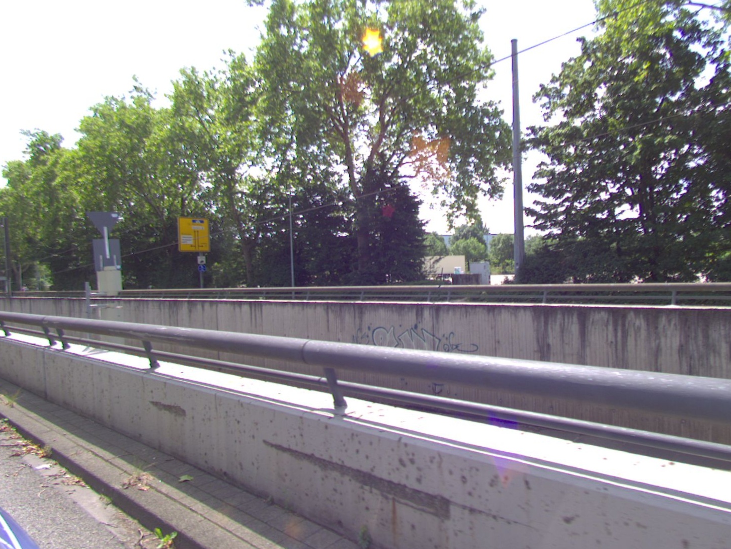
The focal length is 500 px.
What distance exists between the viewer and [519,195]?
22383 millimetres

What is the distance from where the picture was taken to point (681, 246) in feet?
57.5

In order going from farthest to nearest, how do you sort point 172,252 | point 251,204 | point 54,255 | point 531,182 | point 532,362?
point 54,255 > point 172,252 > point 251,204 > point 531,182 > point 532,362

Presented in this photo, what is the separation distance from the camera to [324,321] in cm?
1481

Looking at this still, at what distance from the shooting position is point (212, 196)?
41.5 meters

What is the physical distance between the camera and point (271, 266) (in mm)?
35105

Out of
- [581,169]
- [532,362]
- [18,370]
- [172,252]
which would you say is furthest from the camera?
[172,252]

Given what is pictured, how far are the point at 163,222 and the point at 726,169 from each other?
39861 millimetres

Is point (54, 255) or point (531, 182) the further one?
point (54, 255)

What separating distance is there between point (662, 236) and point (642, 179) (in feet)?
14.6

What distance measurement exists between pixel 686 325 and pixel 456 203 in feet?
88.3

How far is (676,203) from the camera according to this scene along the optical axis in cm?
1863

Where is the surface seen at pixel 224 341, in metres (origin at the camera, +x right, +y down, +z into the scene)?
(-5.11, 2.40, 18.79)

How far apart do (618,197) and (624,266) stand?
2945 mm

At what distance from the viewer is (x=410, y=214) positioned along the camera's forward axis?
30008 millimetres

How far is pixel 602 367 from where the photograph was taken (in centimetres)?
914

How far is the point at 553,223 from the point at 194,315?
1517 centimetres

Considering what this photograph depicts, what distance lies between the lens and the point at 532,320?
10121 mm

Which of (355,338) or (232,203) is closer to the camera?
(355,338)

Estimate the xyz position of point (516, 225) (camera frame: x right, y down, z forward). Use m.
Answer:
(6.92, -2.17, 22.48)

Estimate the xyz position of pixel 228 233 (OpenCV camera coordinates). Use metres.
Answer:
(-10.62, -3.06, 40.15)

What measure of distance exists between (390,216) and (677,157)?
13806 mm
